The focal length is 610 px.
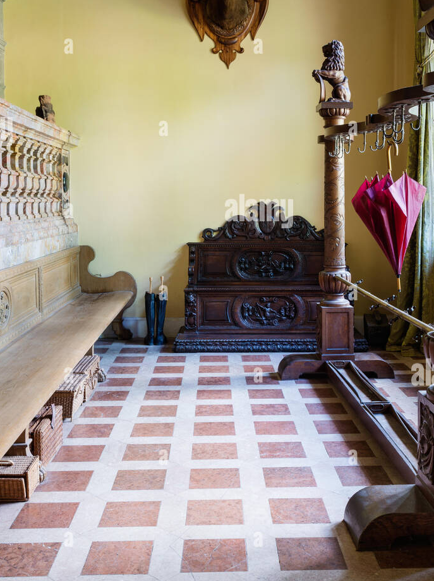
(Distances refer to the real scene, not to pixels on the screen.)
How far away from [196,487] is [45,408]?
961 millimetres

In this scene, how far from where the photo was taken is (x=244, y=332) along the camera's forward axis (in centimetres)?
529

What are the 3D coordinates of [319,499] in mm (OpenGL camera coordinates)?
(428, -857, -2588)

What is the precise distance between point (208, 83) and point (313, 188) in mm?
1365

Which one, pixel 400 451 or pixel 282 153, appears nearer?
pixel 400 451

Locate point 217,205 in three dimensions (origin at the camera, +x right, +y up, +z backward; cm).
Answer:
(0, 79, -561)

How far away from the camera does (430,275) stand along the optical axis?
4.80 metres

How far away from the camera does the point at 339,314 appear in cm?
431

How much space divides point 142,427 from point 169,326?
2.31 meters

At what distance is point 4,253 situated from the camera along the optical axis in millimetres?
3368

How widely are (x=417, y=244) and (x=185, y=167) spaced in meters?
2.18

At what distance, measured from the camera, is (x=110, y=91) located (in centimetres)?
553

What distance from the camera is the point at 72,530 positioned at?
7.89ft

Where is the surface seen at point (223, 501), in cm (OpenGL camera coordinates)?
(3, -86, -260)

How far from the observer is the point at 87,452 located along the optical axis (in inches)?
125

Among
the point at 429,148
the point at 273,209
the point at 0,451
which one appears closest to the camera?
the point at 0,451

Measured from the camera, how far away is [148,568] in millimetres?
2123

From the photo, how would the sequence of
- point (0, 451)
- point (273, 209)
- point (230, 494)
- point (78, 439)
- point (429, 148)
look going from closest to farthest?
point (0, 451), point (230, 494), point (78, 439), point (429, 148), point (273, 209)

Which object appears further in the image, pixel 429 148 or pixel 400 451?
pixel 429 148

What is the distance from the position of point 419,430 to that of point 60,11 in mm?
4912

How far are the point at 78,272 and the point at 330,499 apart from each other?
11.1 ft

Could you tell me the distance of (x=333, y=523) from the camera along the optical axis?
2.39 metres

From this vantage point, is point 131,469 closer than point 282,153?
Yes
